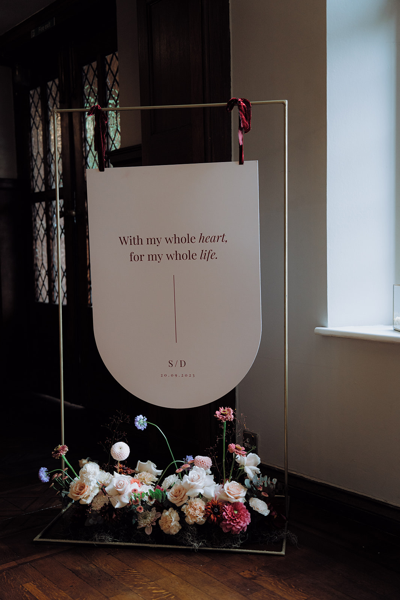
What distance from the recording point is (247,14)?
284cm

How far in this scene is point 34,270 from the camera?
510 centimetres

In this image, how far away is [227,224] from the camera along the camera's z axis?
225 cm

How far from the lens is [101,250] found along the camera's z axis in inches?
91.6

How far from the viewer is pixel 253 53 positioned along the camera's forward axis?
2.83 metres

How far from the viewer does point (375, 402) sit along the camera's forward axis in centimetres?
246

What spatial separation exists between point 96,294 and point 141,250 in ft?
0.94

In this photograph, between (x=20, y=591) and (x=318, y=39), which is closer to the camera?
(x=20, y=591)

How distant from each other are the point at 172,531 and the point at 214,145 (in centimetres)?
192

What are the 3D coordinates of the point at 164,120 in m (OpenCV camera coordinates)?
(-0.20, -1.03, 3.03)

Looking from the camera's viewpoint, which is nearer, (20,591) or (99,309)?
(20,591)

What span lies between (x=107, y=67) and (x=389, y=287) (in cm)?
266

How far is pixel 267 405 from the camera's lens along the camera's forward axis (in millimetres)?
2902

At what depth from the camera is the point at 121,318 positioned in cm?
233

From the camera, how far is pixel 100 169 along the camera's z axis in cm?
231

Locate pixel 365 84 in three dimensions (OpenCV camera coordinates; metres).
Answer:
(0.81, -1.06, 2.59)

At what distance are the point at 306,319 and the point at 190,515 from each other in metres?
1.10

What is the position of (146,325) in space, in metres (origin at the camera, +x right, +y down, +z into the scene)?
(-0.23, 0.11, 2.32)

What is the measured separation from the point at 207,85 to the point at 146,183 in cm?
83

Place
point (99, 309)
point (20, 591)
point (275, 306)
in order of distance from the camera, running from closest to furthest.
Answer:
1. point (20, 591)
2. point (99, 309)
3. point (275, 306)

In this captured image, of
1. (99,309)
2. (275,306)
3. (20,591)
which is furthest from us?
(275,306)

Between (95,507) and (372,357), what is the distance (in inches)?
56.3
